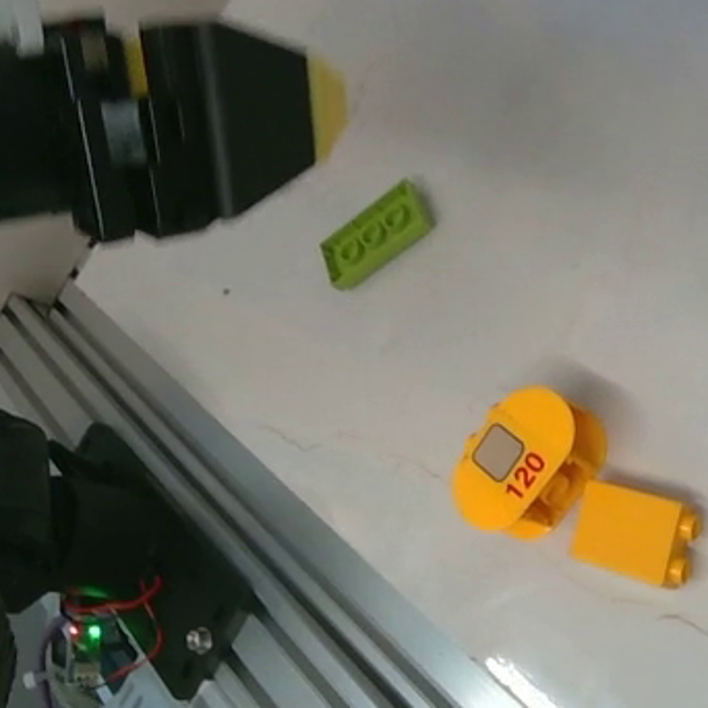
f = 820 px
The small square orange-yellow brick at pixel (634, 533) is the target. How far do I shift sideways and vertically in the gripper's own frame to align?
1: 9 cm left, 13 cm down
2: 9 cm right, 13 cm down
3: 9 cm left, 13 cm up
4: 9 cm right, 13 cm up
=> 2
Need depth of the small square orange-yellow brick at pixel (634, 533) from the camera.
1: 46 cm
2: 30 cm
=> 2
